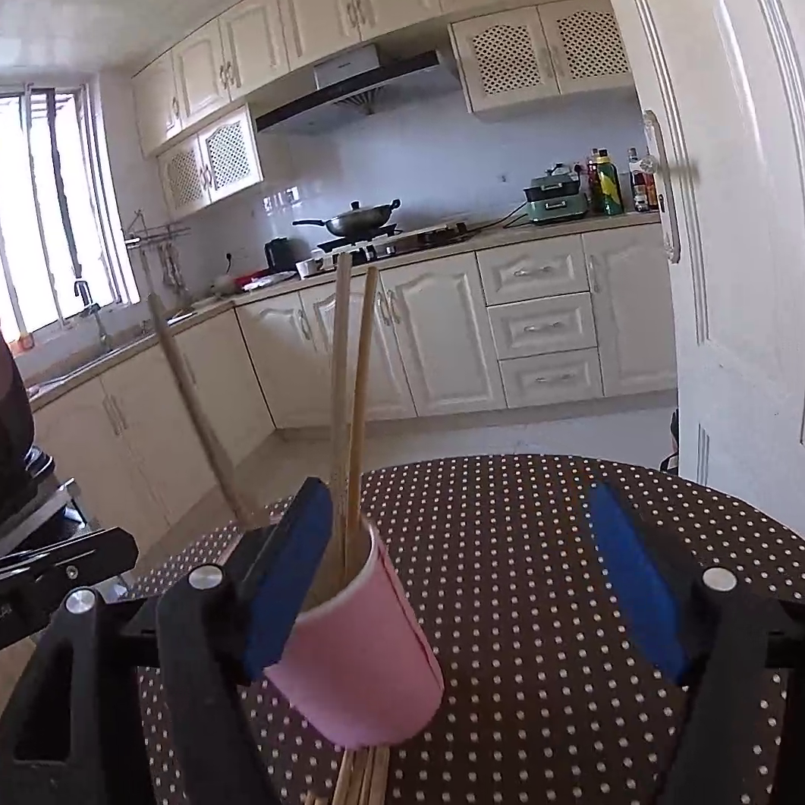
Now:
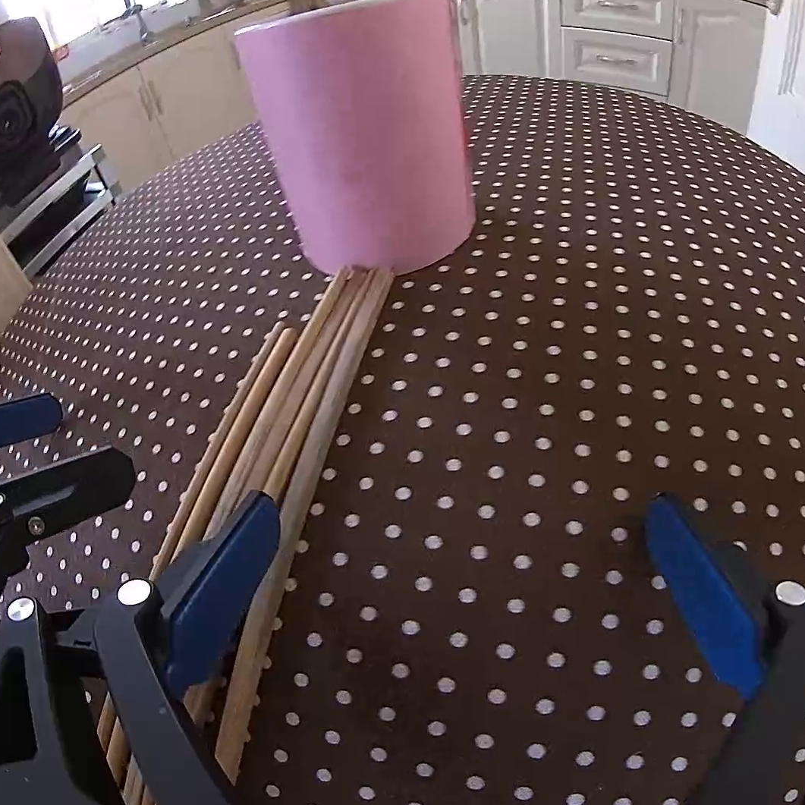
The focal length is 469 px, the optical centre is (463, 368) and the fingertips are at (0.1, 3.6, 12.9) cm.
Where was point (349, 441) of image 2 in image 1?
out of view
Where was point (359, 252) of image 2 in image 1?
[359, 736]
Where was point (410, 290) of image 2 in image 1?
[406, 759]
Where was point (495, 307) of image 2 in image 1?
[474, 769]
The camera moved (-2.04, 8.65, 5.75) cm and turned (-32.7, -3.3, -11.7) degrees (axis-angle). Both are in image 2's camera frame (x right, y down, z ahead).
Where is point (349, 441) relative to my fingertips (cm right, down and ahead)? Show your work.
Match in image 1: out of view, so can't triangulate
Depth by eye: about 13.1 cm
Right of the camera = (x - centre x) * depth / focal length = (349 - 463) * 13.1 / 469 = -3.2 cm
Down from the camera = (y - centre y) * depth / focal length = (441 - 368) * 13.1 / 469 = 2.0 cm
From the fingertips = (right, down, depth) - fingertips = (-3.2, 2.0, 13.1) - (0.1, 3.6, 12.9) = (-3.3, -1.6, 0.2) cm
Would closing now pinch that exact spot? maybe
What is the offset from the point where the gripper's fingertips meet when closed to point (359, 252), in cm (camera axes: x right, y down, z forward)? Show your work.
Match in image 1: (359, 736)
Lens distortion: too large to triangulate
Depth by eye: about 16.8 cm
Right of the camera: about -3.9 cm
Down from the camera: about -4.3 cm
From the fingertips = (right, down, depth) - fingertips = (-3.9, -4.3, 16.8) - (0.1, 3.6, 12.9) = (-4.0, -7.9, 3.9) cm
Would closing now pinch that exact spot? no
